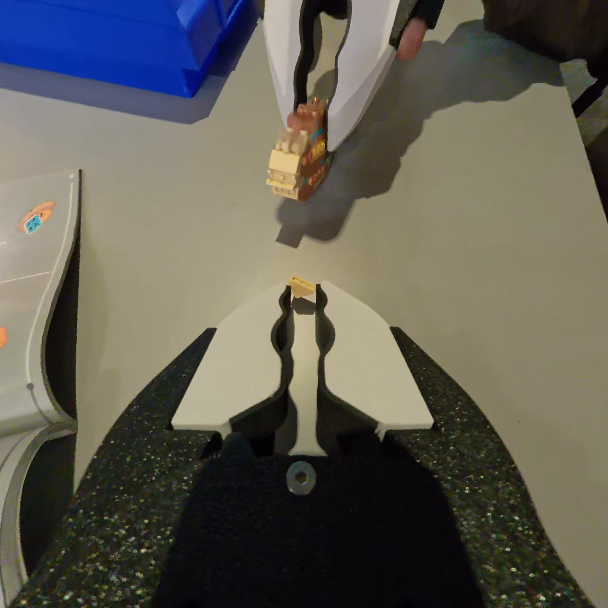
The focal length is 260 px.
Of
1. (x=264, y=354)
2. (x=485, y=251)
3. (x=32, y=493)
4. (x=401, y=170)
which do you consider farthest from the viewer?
(x=401, y=170)

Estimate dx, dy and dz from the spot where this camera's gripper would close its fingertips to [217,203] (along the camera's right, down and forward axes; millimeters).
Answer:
(-64, -66, 45)

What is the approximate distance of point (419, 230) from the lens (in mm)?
186

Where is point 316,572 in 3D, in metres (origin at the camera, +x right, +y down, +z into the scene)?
(0.002, 0.041, 0.039)

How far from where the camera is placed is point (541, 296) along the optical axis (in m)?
0.170

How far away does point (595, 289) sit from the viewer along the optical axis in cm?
17.3

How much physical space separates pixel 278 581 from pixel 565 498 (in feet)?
0.580

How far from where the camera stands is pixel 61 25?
19.1 centimetres

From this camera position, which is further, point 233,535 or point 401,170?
point 401,170

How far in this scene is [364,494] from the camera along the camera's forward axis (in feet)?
0.156

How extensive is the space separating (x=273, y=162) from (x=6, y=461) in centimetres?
18.0

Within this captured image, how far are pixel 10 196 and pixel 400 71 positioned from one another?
1.131 feet

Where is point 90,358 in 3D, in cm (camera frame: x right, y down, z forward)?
(-12.5, 3.2, 14.9)

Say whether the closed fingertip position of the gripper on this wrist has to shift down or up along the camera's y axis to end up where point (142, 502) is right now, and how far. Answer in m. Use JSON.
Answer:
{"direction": "down", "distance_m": 0.046}

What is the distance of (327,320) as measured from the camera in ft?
0.322

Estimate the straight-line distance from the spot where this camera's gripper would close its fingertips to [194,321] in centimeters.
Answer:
7.2

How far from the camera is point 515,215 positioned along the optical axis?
0.630 feet

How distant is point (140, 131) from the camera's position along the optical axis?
0.696 feet

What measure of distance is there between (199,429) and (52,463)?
134 mm

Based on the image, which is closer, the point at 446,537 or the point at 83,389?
the point at 446,537

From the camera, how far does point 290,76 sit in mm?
143

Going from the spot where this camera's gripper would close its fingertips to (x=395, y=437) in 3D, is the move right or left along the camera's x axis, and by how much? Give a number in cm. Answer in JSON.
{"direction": "right", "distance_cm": 2.3}

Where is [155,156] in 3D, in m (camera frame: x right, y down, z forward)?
(-0.119, -0.118, 0.204)

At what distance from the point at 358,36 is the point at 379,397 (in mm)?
166

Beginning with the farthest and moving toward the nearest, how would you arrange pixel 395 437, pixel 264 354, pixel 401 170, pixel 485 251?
pixel 401 170, pixel 485 251, pixel 264 354, pixel 395 437
